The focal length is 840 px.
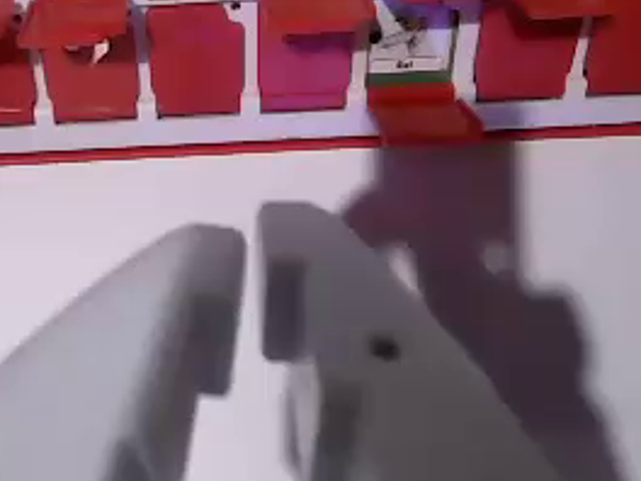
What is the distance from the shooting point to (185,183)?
26.2 cm

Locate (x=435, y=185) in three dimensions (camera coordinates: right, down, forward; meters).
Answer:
(0.035, -0.017, 0.270)

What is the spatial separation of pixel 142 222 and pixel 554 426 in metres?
0.13

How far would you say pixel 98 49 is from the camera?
230mm

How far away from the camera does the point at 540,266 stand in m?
0.27

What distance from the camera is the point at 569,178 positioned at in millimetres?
275

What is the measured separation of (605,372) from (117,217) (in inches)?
5.88

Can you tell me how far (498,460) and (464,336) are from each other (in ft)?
0.65

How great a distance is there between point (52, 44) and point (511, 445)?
0.543ft

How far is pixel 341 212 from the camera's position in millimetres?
266

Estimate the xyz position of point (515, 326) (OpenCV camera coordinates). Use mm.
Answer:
(56, 24, 268)

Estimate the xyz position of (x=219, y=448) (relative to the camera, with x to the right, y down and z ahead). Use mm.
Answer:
(-30, 60, 252)

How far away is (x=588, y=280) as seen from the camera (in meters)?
0.27

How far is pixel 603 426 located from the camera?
0.878 ft

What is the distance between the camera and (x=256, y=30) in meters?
0.23

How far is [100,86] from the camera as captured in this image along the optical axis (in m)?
0.24
